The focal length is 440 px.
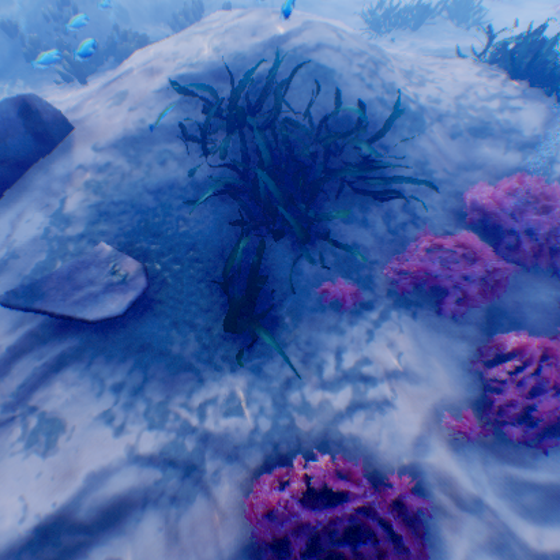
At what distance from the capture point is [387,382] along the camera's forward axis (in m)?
4.44

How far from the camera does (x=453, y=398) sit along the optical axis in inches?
177

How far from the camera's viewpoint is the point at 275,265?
499 centimetres

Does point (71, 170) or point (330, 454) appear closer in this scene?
point (330, 454)

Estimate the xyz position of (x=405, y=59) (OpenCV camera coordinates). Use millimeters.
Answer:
(2136, -3830, 7557)

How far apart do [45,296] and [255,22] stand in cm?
523

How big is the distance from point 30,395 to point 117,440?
1.03 metres

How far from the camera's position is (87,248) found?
15.9ft

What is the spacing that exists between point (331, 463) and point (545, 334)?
296 centimetres

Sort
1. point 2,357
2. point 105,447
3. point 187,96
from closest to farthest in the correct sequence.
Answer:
point 105,447 < point 2,357 < point 187,96

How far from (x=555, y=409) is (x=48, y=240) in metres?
5.40

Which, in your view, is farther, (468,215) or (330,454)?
(468,215)

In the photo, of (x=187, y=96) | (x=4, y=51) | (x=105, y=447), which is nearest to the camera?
(x=105, y=447)

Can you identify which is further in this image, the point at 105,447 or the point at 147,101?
the point at 147,101

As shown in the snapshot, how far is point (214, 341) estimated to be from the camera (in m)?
4.46

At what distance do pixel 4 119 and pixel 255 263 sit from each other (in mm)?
3723

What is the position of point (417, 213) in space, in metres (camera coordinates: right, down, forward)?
(1.71, -0.86, 5.71)

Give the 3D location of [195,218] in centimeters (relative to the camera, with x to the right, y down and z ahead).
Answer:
(-104, -76, 519)

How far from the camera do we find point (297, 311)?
4677 millimetres

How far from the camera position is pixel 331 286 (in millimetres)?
4738

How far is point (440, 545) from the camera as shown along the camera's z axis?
3737 mm

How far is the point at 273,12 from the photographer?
6.78m

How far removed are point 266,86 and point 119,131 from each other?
6.95 feet
